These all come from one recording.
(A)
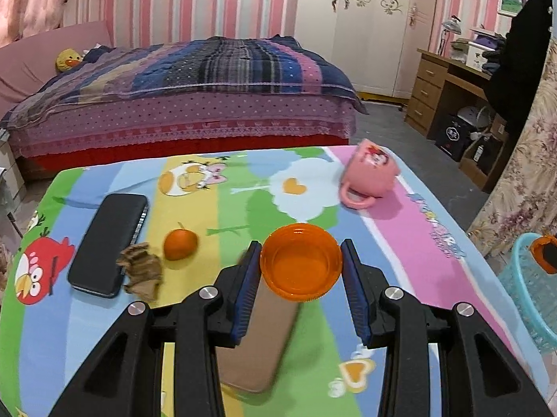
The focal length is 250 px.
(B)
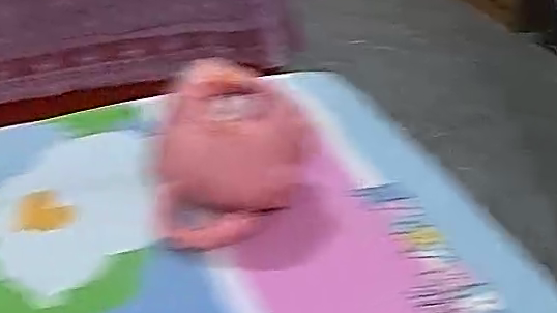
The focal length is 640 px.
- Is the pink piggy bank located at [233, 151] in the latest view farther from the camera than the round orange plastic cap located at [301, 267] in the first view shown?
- Yes.
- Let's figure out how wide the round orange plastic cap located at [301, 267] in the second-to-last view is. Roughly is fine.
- 4 cm.
